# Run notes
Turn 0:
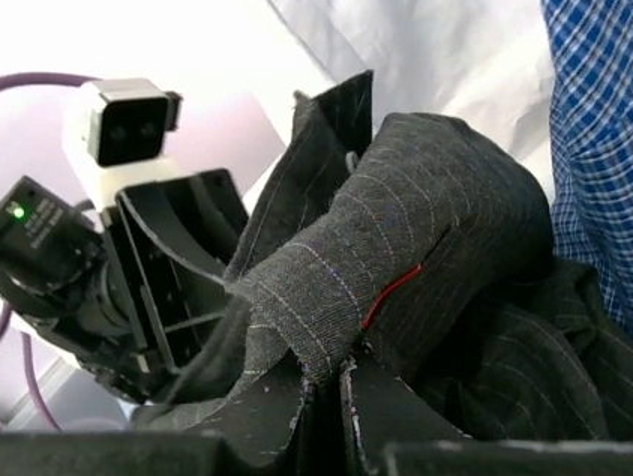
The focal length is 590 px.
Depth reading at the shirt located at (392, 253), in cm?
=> 12.5 centimetres
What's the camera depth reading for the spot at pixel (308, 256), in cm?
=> 11.8 centimetres
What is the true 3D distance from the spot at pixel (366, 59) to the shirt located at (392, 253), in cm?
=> 32.2 centimetres
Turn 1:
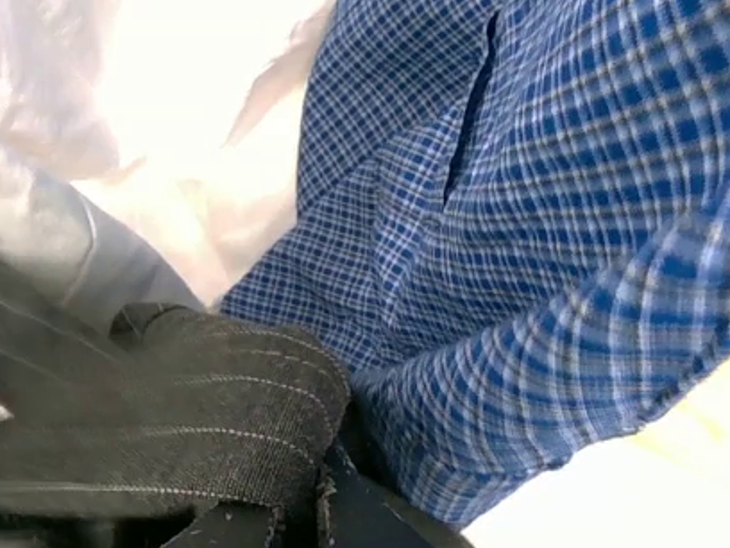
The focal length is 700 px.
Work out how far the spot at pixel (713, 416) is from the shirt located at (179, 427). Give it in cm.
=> 37.9 centimetres
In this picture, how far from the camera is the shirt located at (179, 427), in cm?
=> 11.9 centimetres
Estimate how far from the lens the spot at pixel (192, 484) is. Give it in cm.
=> 10.4 centimetres
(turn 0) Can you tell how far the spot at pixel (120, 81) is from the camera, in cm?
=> 33.3 centimetres
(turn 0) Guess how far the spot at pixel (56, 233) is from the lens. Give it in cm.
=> 36.5 centimetres
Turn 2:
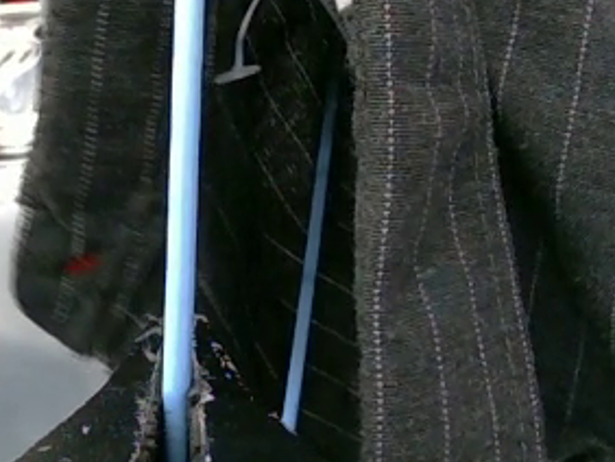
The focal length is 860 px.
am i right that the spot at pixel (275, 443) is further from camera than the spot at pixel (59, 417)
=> no
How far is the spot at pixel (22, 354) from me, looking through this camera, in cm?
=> 64.5 centimetres
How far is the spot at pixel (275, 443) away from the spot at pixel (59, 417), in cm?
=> 52.7 centimetres
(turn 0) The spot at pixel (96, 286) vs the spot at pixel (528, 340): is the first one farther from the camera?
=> yes
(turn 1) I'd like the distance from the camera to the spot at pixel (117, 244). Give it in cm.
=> 26.1 centimetres
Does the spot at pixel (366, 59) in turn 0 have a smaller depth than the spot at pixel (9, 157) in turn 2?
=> yes
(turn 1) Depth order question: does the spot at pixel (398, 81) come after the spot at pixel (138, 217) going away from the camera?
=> no
